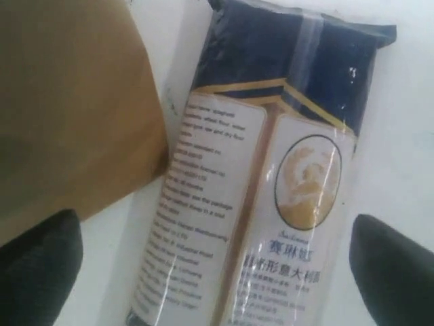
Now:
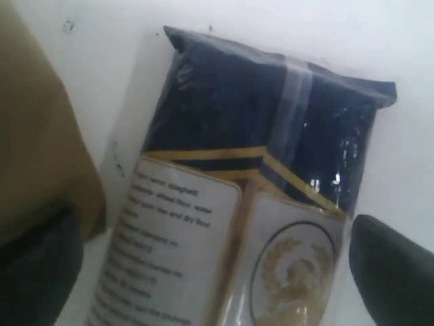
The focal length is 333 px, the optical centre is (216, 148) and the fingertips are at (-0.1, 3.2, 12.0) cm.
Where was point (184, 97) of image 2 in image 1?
[222, 43]
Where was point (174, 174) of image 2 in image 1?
[217, 103]
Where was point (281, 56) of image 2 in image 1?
[299, 9]
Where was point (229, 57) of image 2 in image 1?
[256, 9]
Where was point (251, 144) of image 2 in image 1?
[274, 76]
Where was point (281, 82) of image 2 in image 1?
[298, 27]
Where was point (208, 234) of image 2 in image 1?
[242, 145]
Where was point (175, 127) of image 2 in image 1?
[213, 67]
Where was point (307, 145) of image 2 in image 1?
[318, 75]
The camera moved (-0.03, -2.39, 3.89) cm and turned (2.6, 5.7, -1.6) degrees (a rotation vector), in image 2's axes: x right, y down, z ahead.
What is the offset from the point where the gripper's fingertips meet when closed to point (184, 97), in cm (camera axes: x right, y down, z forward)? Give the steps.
Match in image 1: (222, 43)
Lens distortion: small
With the camera's turn undone = (222, 43) rotated by (-2.6, -5.7, 1.6) degrees = (192, 59)
Shift in y = 59 − 97 = -38 px
Pixels from centre = 59 − 148 = -89 px
Depth = (focal length × move down − pixels from centre × move ahead) / shift = (333 × (-2.39) − (-89) × 3.89) / (-38) = (-795.87 − (-346.21)) / (-38) = -449.66 / (-38) = 11.8 cm
Right of the camera = (x − centre x) × depth / focal length = (184 − 216) × 11.8 / 333 = -1.1 cm
Down from the camera = (y − centre y) × depth / focal length = (97 − 148) × 11.8 / 333 = -1.8 cm
Offset = (right, down, depth) − fingertips = (-1.1, -1.8, 11.8) − (-0.1, 3.2, 12.0) = (-1.0, -5.0, -0.2) cm
Would the fingertips close on that exact spot? no
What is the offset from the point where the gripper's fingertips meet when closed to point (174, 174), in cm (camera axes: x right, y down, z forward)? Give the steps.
Match in image 1: (217, 103)
Lens distortion: small
With the camera's turn undone = (217, 103) rotated by (-2.6, -5.7, 1.6) degrees = (185, 118)
Shift in y = 118 − 174 = -56 px
Pixels from centre = 118 − 148 = -30 px
Depth = (focal length × move down − pixels from centre × move ahead) / shift = (333 × (-2.39) − (-30) × 3.89) / (-56) = (-795.87 − (-116.7)) / (-56) = -679.17 / (-56) = 12.1 cm
Right of the camera = (x − centre x) × depth / focal length = (174 − 216) × 12.1 / 333 = -1.5 cm
Down from the camera = (y − centre y) × depth / focal length = (174 − 148) × 12.1 / 333 = 0.9 cm
Offset = (right, down, depth) − fingertips = (-1.5, 0.9, 12.1) − (-0.1, 3.2, 12.0) = (-1.4, -2.3, 0.1) cm
Would the fingertips close on that exact spot? no
